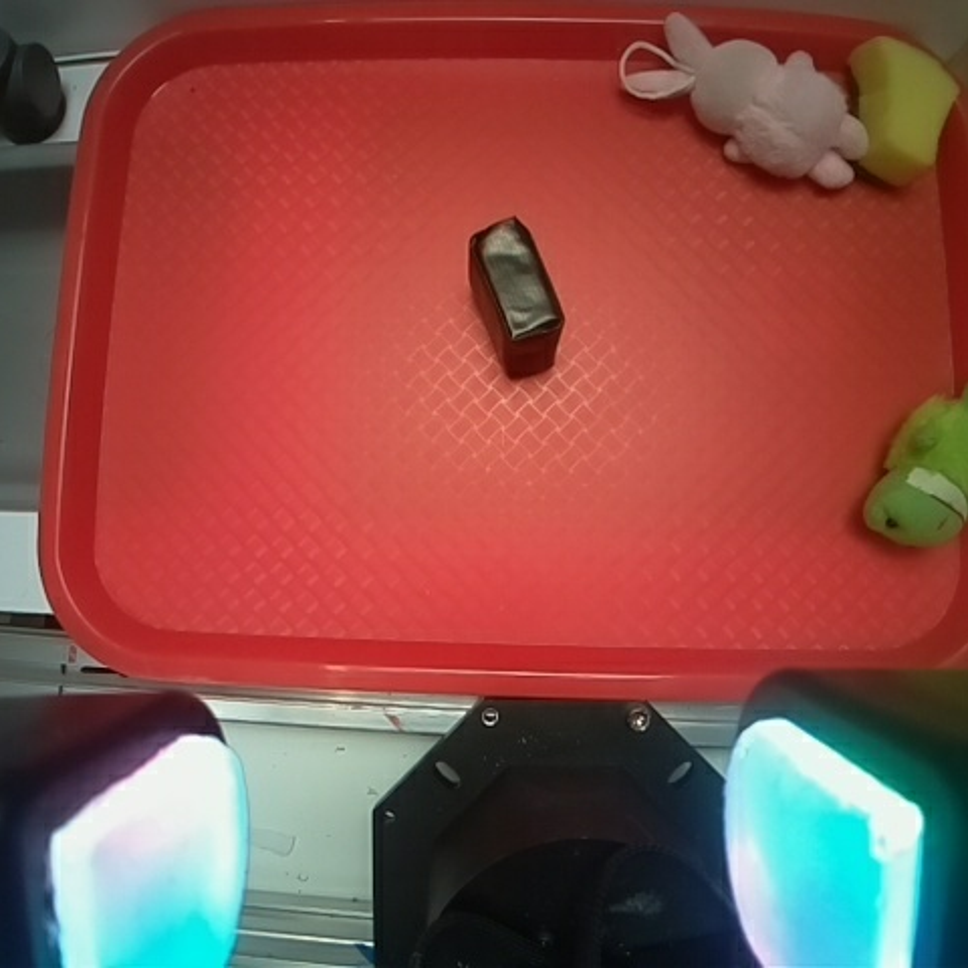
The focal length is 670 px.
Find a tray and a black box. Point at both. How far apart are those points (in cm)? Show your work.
Tray: at (113, 523), depth ≈ 27.0 cm
Black box: at (519, 297), depth ≈ 24.5 cm
Difference across the image ≈ 18.5 cm
Depth difference = 27.0 - 24.5 = 2.5 cm
Total distance = √(difference across the image² + depth difference²) = √(18.5² + 2.5²) = 18.7 cm
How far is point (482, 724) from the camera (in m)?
0.25
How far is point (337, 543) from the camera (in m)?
0.27
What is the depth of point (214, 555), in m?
0.27
